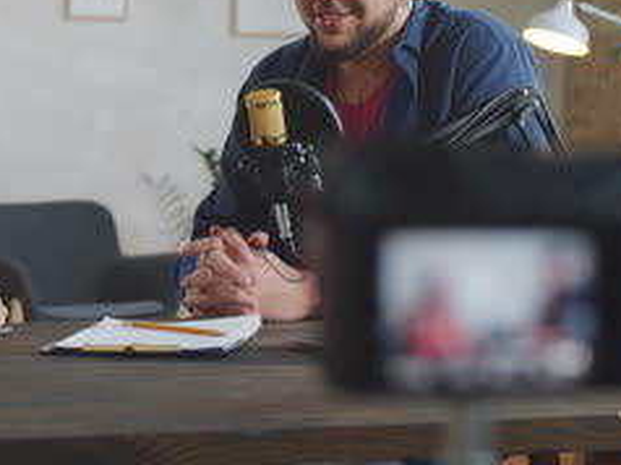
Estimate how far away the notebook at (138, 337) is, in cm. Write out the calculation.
Edges: (63, 337), (257, 333)
Actual span parallel to the image plane ≈ 25.3 cm
Span in the image = √((257 - 63)² + (337 - 333)²) = 194 px
Focal length ≈ 1320 px
Depth = focal length · actual span / span in the image = 1320 · 25.3 / 194 = 172.1 cm
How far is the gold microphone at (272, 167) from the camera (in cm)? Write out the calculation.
Edges: (261, 87), (284, 243)
Actual span parallel to the image plane ≈ 19.2 cm
Span in the image = √((284 - 261)² + (243 - 87)²) = 158 px
Depth = focal length · actual span / span in the image = 1320 · 19.2 / 158 = 160.4 cm
